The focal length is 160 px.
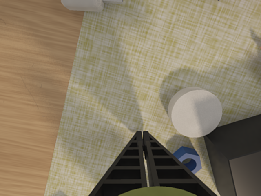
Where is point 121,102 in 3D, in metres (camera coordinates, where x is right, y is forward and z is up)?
(-0.010, 0.166, -0.005)

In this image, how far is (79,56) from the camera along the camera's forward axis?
15.5 centimetres

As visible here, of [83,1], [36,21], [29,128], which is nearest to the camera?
[83,1]

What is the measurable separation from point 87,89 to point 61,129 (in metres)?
0.054

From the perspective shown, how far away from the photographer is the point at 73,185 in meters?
0.192

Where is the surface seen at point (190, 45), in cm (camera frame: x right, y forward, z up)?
(5.6, 15.2, 4.9)

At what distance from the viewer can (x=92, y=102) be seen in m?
0.166

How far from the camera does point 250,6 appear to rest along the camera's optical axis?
14.3 cm

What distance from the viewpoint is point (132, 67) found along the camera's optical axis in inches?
6.19

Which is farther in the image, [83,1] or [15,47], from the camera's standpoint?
[15,47]

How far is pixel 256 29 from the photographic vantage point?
0.148 metres

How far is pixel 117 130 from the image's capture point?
0.174m

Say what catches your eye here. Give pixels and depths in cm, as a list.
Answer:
- nut (189, 154): 16.5 cm
- cap (194, 112): 15.2 cm

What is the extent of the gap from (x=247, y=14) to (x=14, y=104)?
0.239 meters

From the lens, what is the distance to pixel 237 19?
0.146 metres

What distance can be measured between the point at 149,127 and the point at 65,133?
0.090 metres

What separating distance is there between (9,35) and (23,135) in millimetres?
103

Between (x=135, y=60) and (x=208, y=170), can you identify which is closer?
(x=135, y=60)
